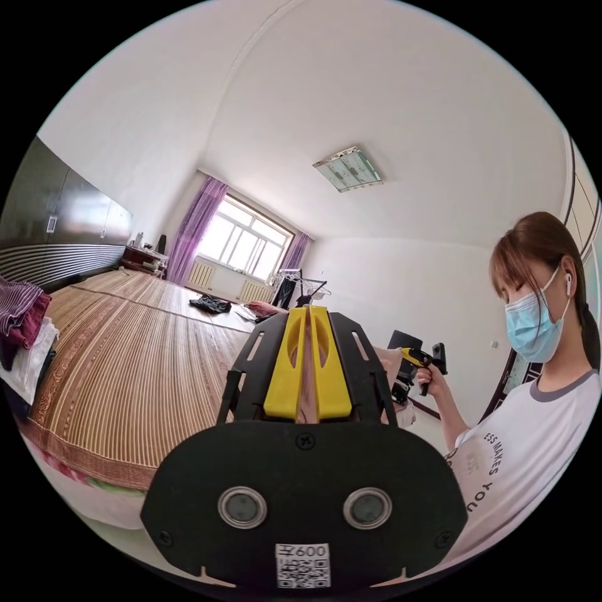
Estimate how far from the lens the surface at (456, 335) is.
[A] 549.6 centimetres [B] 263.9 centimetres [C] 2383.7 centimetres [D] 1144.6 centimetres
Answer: [B] 263.9 centimetres
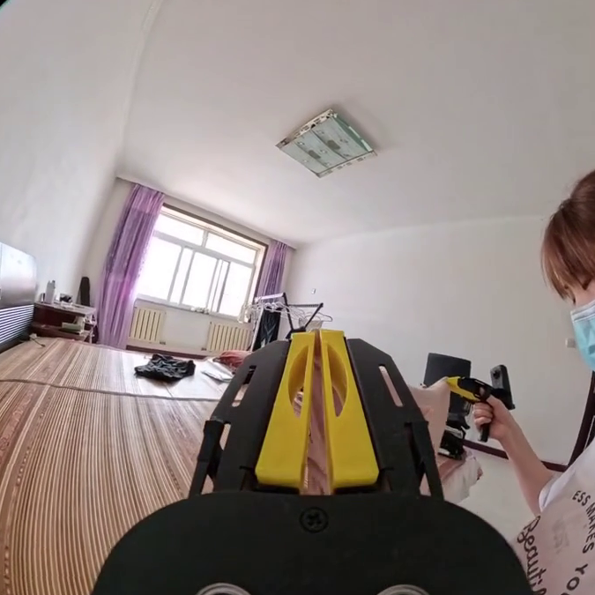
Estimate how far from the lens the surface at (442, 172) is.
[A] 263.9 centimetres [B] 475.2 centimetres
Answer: [A] 263.9 centimetres
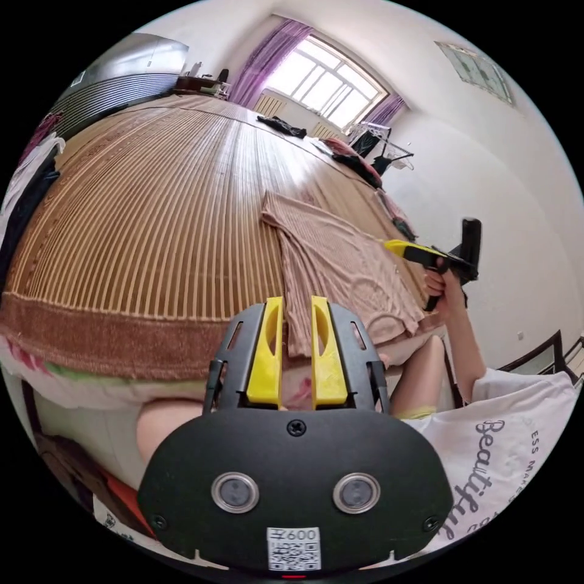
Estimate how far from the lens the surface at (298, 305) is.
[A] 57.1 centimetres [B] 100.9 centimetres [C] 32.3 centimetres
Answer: [C] 32.3 centimetres
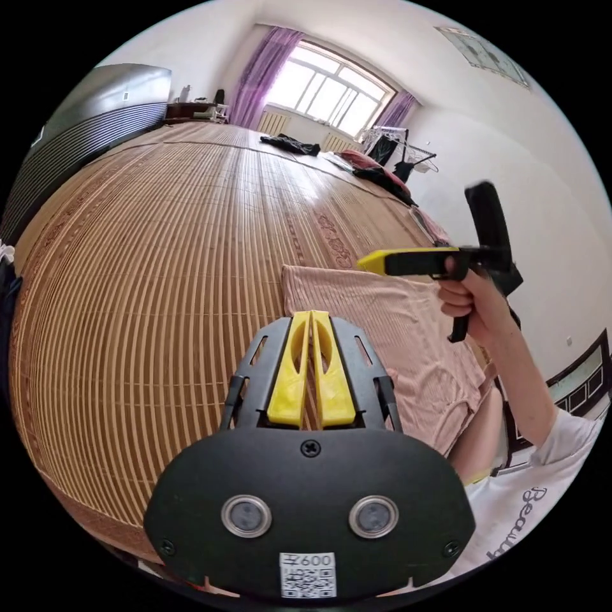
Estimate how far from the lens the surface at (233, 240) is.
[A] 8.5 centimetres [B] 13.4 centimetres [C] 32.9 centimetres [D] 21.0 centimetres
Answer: [C] 32.9 centimetres
